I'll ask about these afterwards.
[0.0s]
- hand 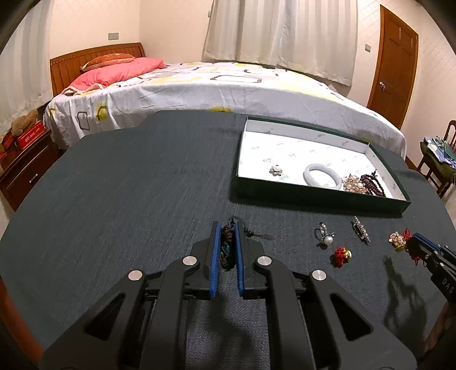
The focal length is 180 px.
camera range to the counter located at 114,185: 237 millimeters.
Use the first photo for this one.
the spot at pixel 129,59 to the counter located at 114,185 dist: 1413 millimeters.
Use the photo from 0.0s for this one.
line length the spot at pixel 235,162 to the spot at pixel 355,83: 2234 millimeters.
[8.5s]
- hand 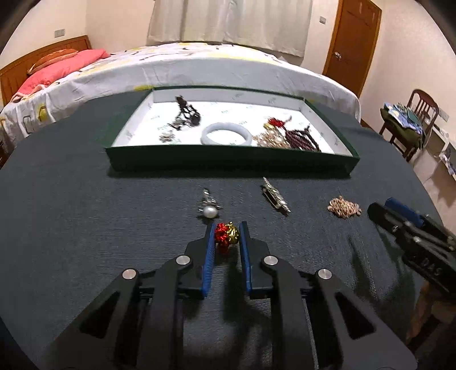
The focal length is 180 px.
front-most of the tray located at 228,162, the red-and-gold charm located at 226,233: The red-and-gold charm.
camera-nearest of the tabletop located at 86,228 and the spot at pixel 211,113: The tabletop located at 86,228.
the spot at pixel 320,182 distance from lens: 205 millimeters.
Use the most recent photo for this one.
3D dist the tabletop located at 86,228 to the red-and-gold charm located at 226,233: 140 millimeters.
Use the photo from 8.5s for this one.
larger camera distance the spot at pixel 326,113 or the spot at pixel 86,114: The spot at pixel 326,113.
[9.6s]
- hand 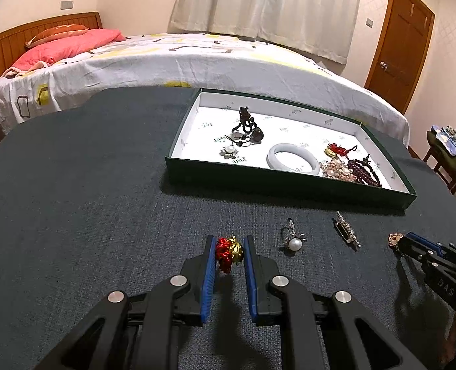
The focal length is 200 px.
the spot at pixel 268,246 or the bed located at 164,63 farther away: The bed located at 164,63.
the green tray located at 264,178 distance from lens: 186 millimeters.
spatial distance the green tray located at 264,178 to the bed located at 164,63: 496 millimeters.
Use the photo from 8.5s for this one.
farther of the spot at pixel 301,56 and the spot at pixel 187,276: The spot at pixel 301,56.
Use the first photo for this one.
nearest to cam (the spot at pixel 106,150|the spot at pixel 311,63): The spot at pixel 106,150.
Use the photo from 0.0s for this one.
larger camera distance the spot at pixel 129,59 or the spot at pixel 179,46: The spot at pixel 179,46.
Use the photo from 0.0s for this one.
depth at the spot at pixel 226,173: 266 millimeters.
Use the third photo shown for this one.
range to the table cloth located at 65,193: 171 millimeters.
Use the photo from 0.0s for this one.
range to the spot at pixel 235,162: 291 millimeters.
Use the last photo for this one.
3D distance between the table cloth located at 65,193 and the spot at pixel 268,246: 216 millimeters.
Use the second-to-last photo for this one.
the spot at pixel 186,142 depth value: 226 millimeters.
